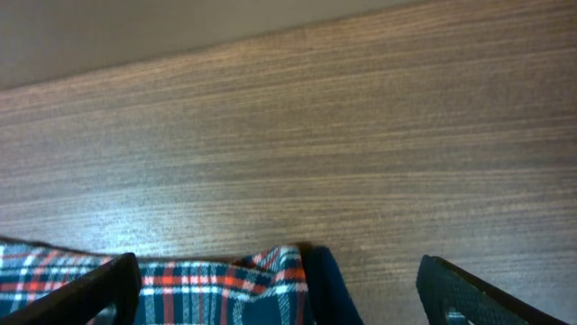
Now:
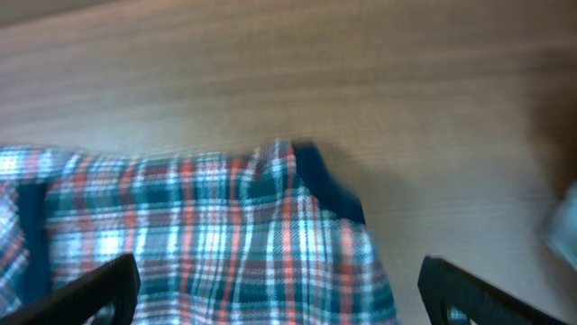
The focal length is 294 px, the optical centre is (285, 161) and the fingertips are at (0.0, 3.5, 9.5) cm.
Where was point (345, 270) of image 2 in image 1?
out of view
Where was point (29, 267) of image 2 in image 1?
out of view
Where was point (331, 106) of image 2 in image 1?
[349, 198]
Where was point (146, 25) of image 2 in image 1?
[137, 96]
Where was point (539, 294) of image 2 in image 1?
out of view
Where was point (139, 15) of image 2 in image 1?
[130, 86]
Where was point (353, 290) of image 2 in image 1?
out of view
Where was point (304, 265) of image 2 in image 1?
out of view
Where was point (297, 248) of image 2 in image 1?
out of view
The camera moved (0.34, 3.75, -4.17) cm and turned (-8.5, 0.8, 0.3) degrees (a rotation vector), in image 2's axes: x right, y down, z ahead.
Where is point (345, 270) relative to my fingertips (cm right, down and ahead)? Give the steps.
Same point in image 1: out of view, so can't triangulate
Depth ≈ 20.8 cm
Right of the camera = (x - centre x) × depth / focal length = (345 - 285) × 20.8 / 294 = 4.2 cm
Down from the camera = (y - centre y) × depth / focal length = (270 - 161) × 20.8 / 294 = 7.7 cm
Offset = (right, down, depth) - fingertips = (4.2, 7.7, 20.8) - (0.0, 3.5, 9.5) = (4.2, 4.2, 11.3) cm
If I closed now, would that point be between the fingertips? no
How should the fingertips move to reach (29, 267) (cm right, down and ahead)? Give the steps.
Same point in image 1: out of view, so can't triangulate
Depth ≈ 23.9 cm
Right of the camera ≈ -21.2 cm
Down from the camera ≈ 8.7 cm
Offset = (right, down, depth) - fingertips = (-21.2, 8.7, 23.9) - (0.0, 3.5, 9.5) = (-21.2, 5.2, 14.4) cm
If I closed now, would that point be between the fingertips? no
